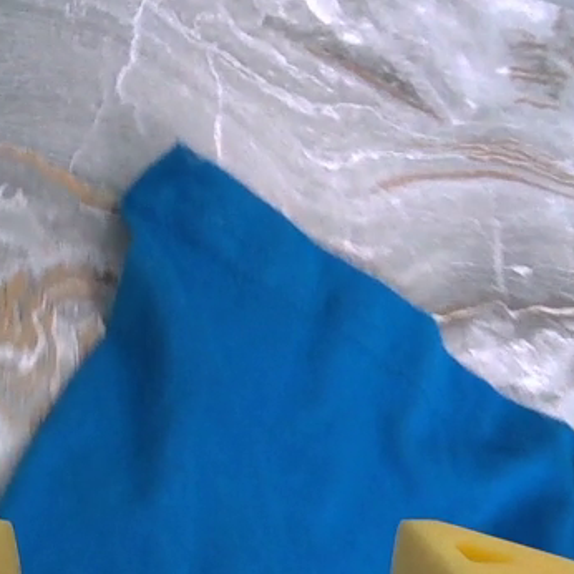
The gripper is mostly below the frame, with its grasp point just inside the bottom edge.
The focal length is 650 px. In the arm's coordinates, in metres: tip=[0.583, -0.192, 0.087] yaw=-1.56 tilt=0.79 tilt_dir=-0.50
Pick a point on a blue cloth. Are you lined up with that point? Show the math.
Blue cloth: pixel (211, 493)
Where the gripper would land if lowered straight down: (87, 522)
Error right in the image ≈ 0.031 m
Error up in the image ≈ 0.006 m
Image right, in the arm's axes = (cos(yaw), sin(yaw)) = (cos(-1.56), sin(-1.56)) = (0.011, -1.000)
Image up, in the arm's axes = (-sin(yaw), cos(yaw)) = (1.000, 0.011)
Move = error right * image right + error up * image up = 0.031 * (0.011, -1.000) + 0.006 * (1.000, 0.011) = (0.006, -0.031) m
Target = tip + move = (0.583, -0.192) + (0.006, -0.031) = (0.589, -0.223) m
Length of the move = sqrt(0.006^2 + (-0.031)^2) = 0.032 m
Lined up (within 0.02 m)? 0.032 >= 0.02, so no
